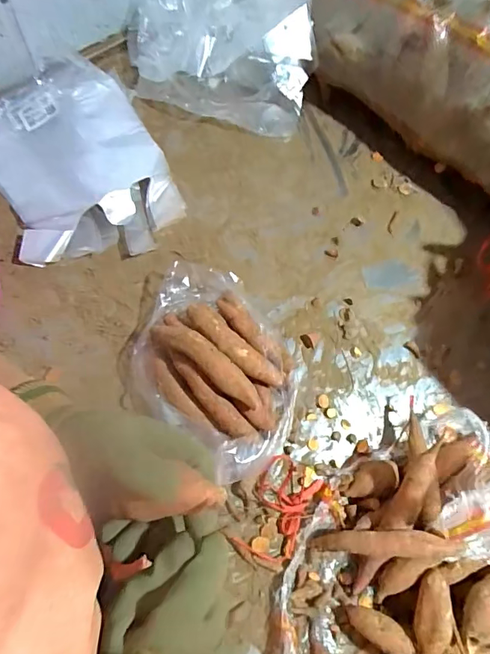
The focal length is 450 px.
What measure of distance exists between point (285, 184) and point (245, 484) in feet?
1.540

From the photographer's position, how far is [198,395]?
0.544 meters

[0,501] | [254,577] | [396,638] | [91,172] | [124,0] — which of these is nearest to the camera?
[0,501]

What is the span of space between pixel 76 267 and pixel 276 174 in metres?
0.357

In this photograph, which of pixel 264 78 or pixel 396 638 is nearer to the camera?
pixel 396 638

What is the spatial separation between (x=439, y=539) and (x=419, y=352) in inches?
10.00

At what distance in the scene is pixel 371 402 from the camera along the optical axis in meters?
0.616

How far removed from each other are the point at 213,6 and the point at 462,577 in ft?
2.975

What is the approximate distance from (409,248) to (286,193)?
8.37 inches

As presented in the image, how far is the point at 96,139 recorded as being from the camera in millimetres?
657

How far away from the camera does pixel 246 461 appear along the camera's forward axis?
48.2 centimetres

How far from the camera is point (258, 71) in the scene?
74.2 cm

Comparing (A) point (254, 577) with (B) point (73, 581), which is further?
(A) point (254, 577)

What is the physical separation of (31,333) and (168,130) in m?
0.405

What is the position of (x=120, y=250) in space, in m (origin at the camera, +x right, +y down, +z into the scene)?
(-0.182, -0.111, 0.647)

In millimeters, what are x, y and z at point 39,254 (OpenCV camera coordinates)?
(-288, -102, 616)

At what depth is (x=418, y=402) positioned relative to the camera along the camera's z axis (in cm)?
62.1

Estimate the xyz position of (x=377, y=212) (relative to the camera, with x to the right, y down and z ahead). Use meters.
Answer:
(0.210, -0.183, 0.725)

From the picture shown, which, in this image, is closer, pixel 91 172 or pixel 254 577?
pixel 254 577

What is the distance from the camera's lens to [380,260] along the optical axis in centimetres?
70.1

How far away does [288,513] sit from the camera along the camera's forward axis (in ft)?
1.784

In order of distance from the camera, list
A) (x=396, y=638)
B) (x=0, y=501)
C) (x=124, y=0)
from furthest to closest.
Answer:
(x=124, y=0)
(x=396, y=638)
(x=0, y=501)

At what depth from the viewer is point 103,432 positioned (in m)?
0.339
